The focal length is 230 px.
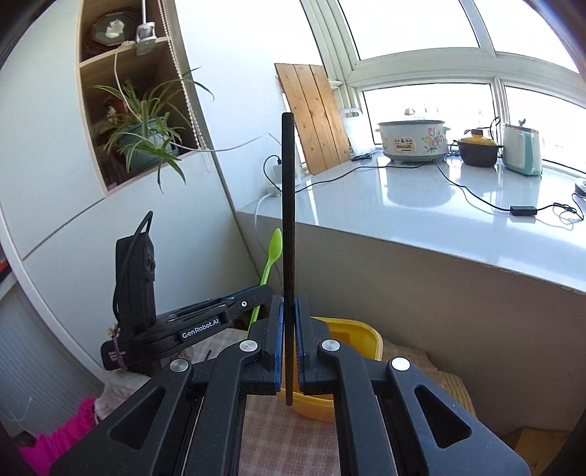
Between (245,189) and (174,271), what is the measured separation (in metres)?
0.31

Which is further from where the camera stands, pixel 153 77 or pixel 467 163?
pixel 467 163

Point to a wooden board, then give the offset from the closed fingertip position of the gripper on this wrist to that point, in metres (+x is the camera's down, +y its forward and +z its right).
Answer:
(311, 117), offset (-0.495, 0.602, 0.082)

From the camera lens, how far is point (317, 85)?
2.362ft

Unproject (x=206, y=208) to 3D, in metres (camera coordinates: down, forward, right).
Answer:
(-0.094, 0.581, -0.226)

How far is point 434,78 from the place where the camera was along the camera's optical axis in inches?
22.53

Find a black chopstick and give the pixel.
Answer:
(288, 190)

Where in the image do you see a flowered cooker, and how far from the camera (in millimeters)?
[414, 141], 583 millimeters

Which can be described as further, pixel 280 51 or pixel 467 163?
pixel 280 51

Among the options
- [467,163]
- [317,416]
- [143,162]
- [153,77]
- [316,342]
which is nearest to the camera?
[316,342]

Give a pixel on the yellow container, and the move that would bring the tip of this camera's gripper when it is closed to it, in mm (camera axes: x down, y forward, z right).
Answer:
(361,335), offset (80, 127, 89)

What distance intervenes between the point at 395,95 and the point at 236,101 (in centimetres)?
71.8

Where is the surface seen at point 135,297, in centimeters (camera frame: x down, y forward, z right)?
(4.1, 13.7, -11.6)

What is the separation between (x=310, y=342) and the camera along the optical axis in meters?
0.08

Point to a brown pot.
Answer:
[478,148]

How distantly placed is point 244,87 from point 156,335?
2.225ft

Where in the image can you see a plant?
(146,135)

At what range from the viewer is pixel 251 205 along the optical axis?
24.89 inches

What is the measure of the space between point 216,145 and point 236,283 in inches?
16.61

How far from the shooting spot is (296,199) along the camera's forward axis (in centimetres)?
58.0

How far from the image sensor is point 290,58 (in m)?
0.64

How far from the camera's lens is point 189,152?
1.714 ft

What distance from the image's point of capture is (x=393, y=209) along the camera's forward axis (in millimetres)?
394
